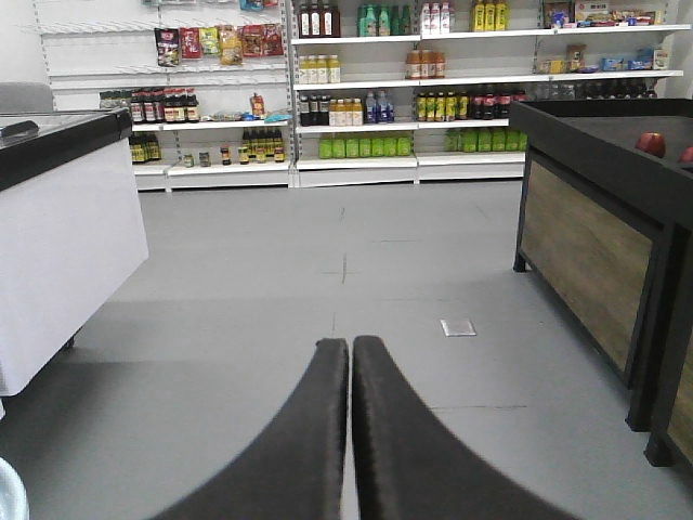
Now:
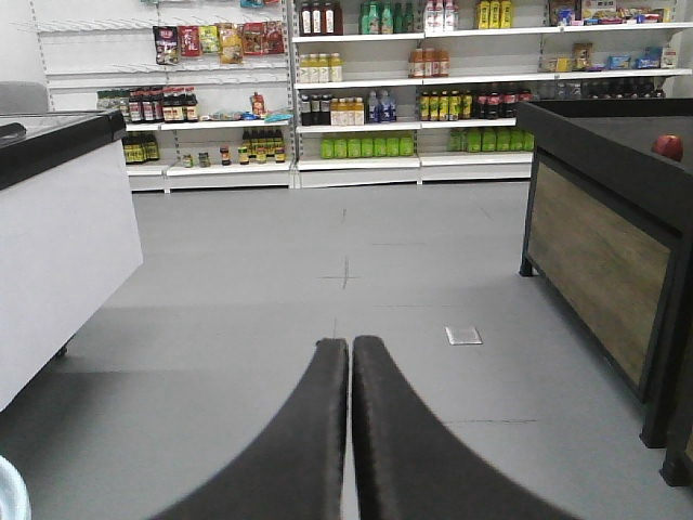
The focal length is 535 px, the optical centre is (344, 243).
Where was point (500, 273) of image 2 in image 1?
[495, 268]
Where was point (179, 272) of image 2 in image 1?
[181, 268]
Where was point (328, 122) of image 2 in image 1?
[327, 123]
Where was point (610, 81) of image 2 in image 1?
[603, 82]
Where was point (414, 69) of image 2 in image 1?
[411, 71]
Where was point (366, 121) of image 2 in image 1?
[364, 122]
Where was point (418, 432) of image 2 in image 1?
on the gripper
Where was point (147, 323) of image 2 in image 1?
[151, 317]
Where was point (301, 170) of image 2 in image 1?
[300, 170]
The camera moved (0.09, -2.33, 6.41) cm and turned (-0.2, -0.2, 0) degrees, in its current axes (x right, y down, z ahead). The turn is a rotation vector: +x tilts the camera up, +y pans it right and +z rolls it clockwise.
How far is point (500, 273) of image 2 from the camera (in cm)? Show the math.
Same point in image 1: (495, 268)
Lens distortion: small
Without the rotation = (495, 268) rotated by (0.2, 0.2, 0) degrees = (497, 266)
Parallax in y = 266 - 273 = -7 px, too small to triangulate
Estimated depth ~ 244.5 cm
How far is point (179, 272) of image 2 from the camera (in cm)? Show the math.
Same point in image 1: (181, 268)
Lens distortion: small
Without the rotation = (181, 268) rotated by (0.2, 0.2, 0) degrees = (183, 266)
Parallax in y = 266 - 272 = -6 px, too small to triangulate
Estimated depth ~ 260.7 cm
